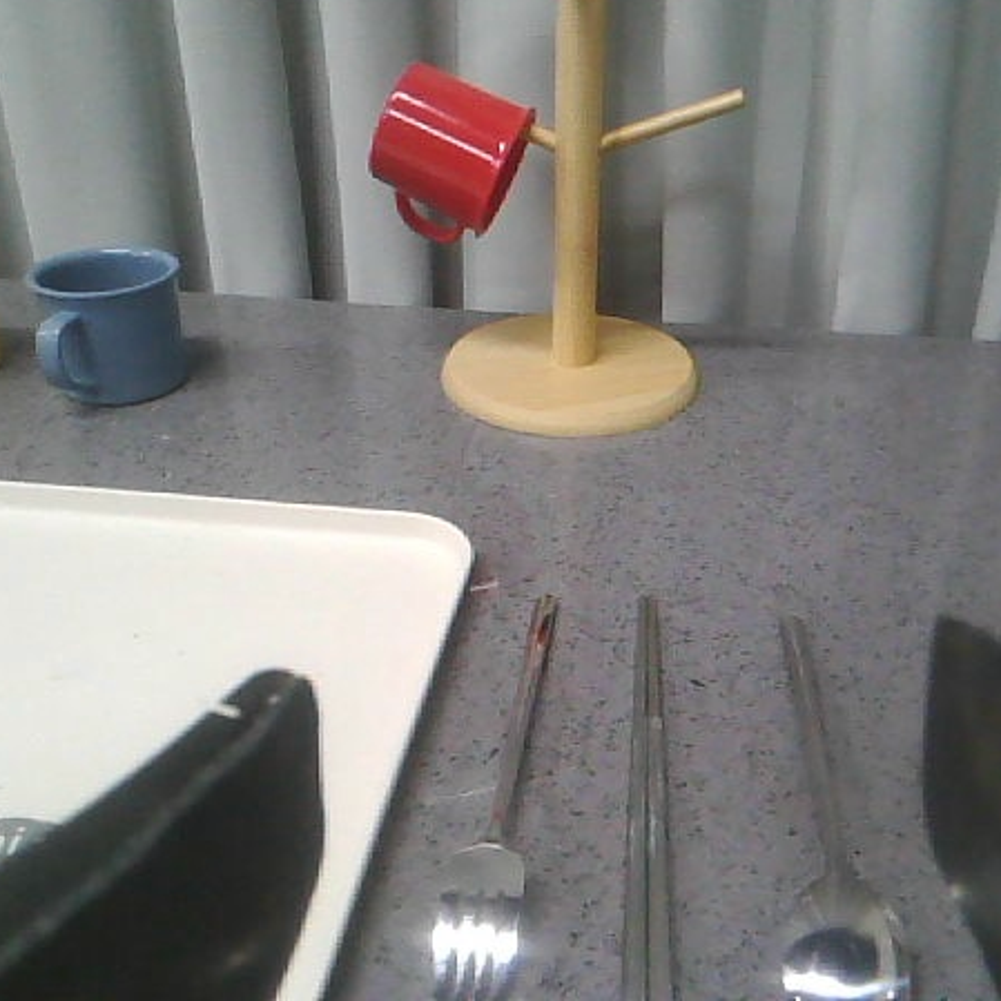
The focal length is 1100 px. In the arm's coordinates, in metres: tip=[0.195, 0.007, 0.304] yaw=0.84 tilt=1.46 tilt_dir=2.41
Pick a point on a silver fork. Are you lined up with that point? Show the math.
Silver fork: at (484, 883)
Going straight down, the gripper lands: below the picture
Gap right in the picture ≈ -0.043 m
Gap up in the picture ≈ 0.138 m
Picture right, in the arm's axes = (cos(yaw), sin(yaw)) = (cos(0.84), sin(0.84)) = (0.667, 0.745)
Picture up, in the arm's axes = (-sin(yaw), cos(yaw)) = (-0.745, 0.667)
Move = gap right × picture right + gap up × picture up = -0.043 × (0.667, 0.745) + 0.138 × (-0.745, 0.667) = (-0.131, 0.060) m
Goal = tip + move = (0.195, 0.007) + (-0.131, 0.060) = (0.064, 0.067) m
Length of the move = √((-0.131)² + 0.060²) = 0.144 m
Lined up (within 0.02 m)? 0.144 ≥ 0.02, so no
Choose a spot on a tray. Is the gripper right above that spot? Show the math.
Tray: at (76, 620)
Going straight down, the gripper lands: below the picture
Gap right in the picture ≈ -0.214 m
Gap up in the picture ≈ 0.261 m
Picture right, in the arm's axes = (cos(yaw), sin(yaw)) = (cos(0.84), sin(0.84)) = (0.667, 0.745)
Picture up, in the arm's axes = (-sin(yaw), cos(yaw)) = (-0.745, 0.667)
Move = gap right × picture right + gap up × picture up = -0.214 × (0.667, 0.745) + 0.261 × (-0.745, 0.667) = (-0.337, 0.015) m
Goal = tip + move = (0.195, 0.007) + (-0.337, 0.015) = (-0.142, 0.022) m
Length of the move = √((-0.337)² + 0.015²) = 0.337 m
Lined up (within 0.02 m)? 0.337 ≥ 0.02, so no
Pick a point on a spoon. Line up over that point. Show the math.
Spoon: at (846, 955)
Going straight down, the gripper lands: below the picture
Gap right in the picture ≈ 0.060 m
Gap up in the picture ≈ 0.123 m
Picture right, in the arm's axes = (cos(yaw), sin(yaw)) = (cos(0.84), sin(0.84)) = (0.667, 0.745)
Picture up, in the arm's axes = (-sin(yaw), cos(yaw)) = (-0.745, 0.667)
Move = gap right × picture right + gap up × picture up = 0.060 × (0.667, 0.745) + 0.123 × (-0.745, 0.667) = (-0.052, 0.127) m
Goal = tip + move = (0.195, 0.007) + (-0.052, 0.127) = (0.143, 0.134) m
Length of the move = √((-0.052)² + 0.127²) = 0.137 m
Lined up before moving (within 0.02 m)? 0.137 ≥ 0.02, so no
